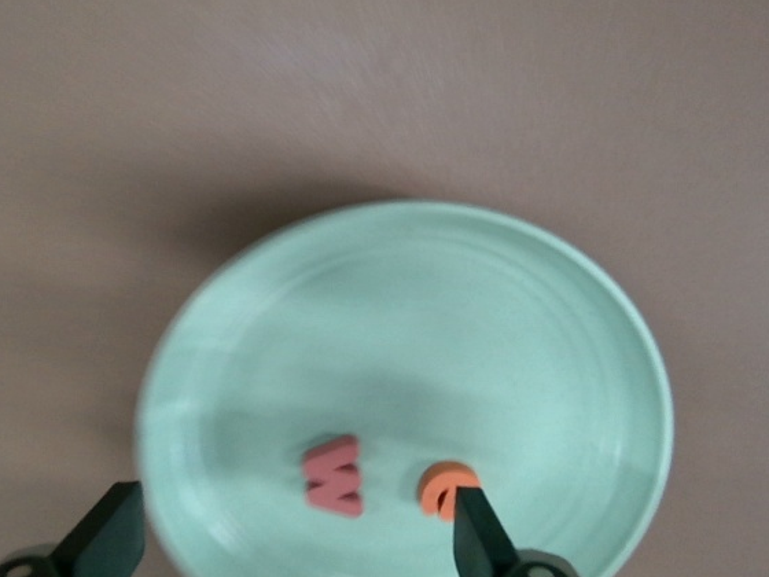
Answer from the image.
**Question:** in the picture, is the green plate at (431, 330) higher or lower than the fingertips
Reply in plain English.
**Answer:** The green plate at (431, 330) is higher in the picture.

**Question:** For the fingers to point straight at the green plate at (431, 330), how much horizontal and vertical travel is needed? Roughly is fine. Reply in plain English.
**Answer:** Needs 5 centimetres to the right and 4 centimetres up to point at the green plate at (431, 330).

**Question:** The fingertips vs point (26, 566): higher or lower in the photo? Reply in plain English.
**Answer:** In the photo, the fingertips appear higher than point (26, 566).

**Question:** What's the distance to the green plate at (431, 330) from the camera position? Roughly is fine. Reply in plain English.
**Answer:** Close to 21 centimetres.

